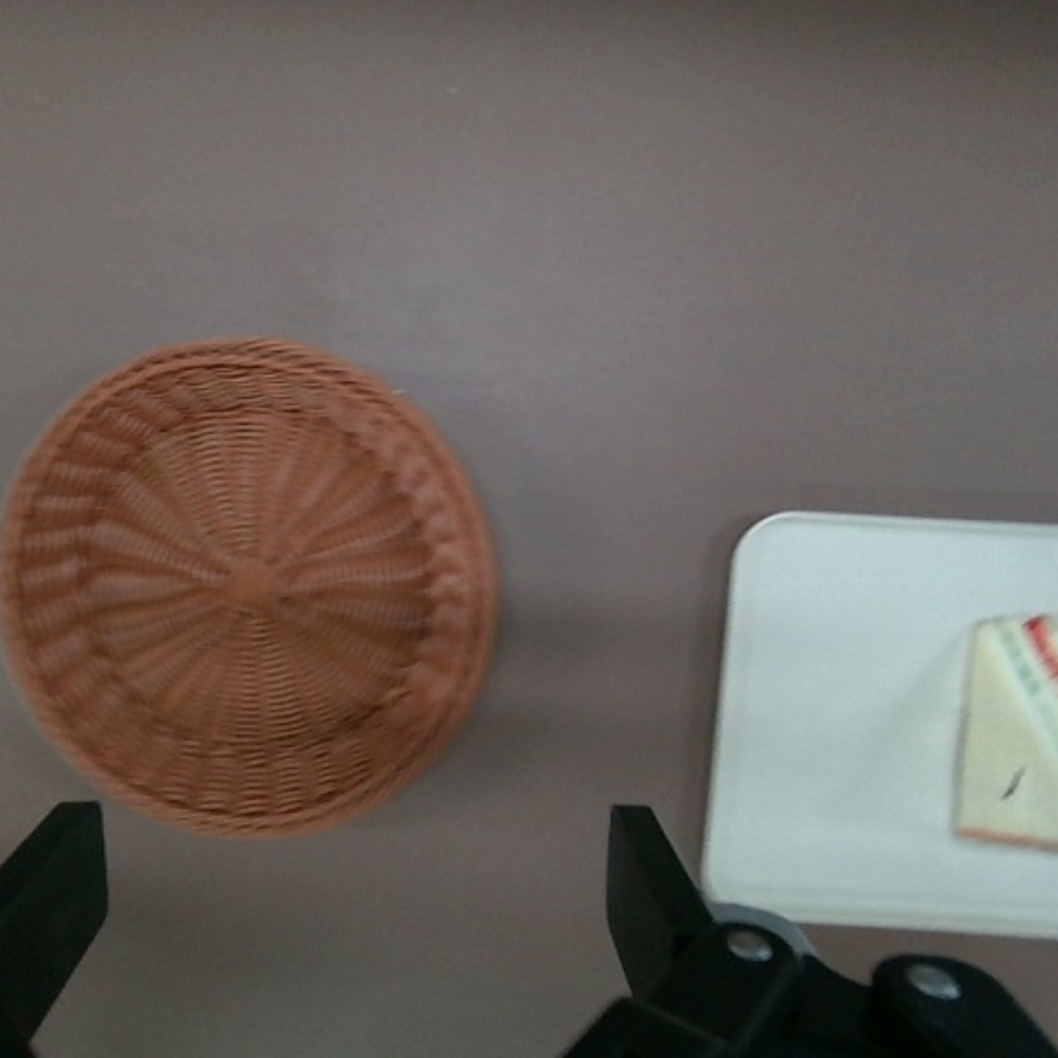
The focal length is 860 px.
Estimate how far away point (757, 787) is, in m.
0.548
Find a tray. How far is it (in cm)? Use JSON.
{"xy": [840, 728], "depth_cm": 54.3}
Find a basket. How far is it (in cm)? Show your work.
Pixel: (245, 587)
Edge pixels: (68, 407), (426, 766)
Span in the image = √((426 - 68)² + (766 - 407)²) = 507 px
Physical span ≈ 29.1 cm
Distance = focal length · physical span / span in the image = 860 · 29.1 / 507 = 49.4 cm
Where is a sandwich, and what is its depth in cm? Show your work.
Pixel: (1039, 739)
Edge pixels: (1038, 848), (1051, 617)
Span in the image = √((1051 - 1038)² + (848 - 617)²) = 231 px
Physical span ≈ 15.1 cm
Distance = focal length · physical span / span in the image = 860 · 15.1 / 231 = 56.2 cm
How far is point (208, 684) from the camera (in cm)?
54.1
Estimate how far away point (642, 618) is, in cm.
54.1
